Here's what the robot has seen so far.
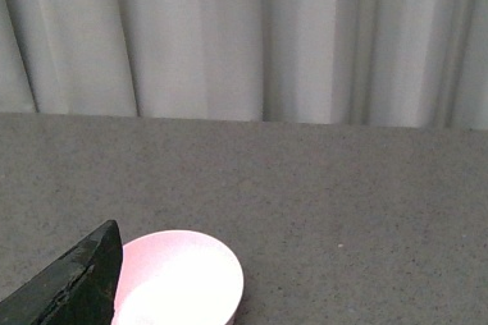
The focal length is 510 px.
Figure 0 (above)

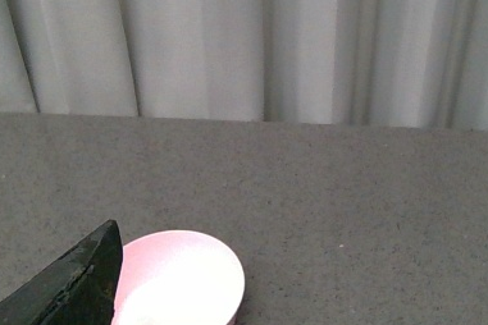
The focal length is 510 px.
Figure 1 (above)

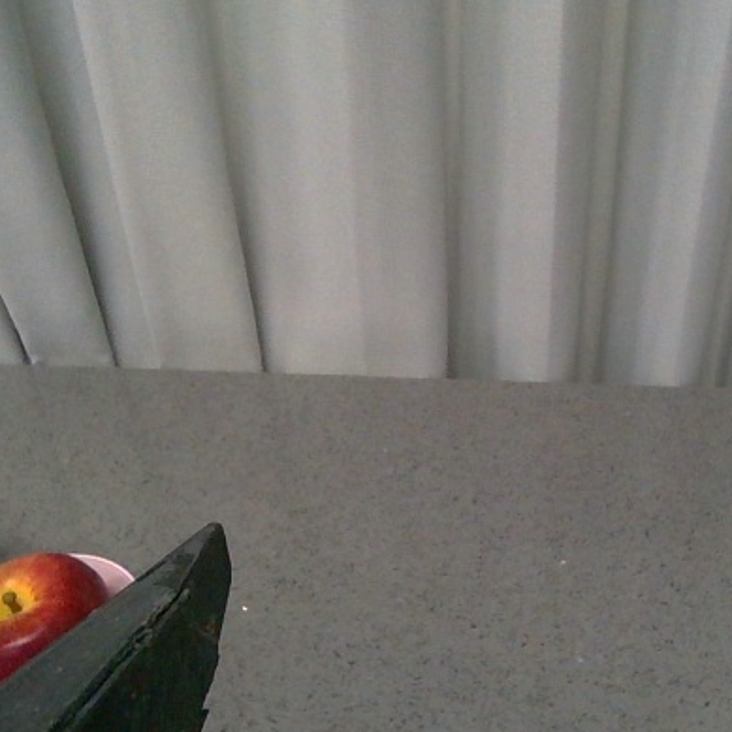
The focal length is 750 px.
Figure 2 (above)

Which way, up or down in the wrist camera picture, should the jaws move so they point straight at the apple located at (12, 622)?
down
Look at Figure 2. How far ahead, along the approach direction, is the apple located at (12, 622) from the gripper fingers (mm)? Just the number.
167
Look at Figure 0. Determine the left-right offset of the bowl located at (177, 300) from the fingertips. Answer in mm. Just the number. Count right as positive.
-97
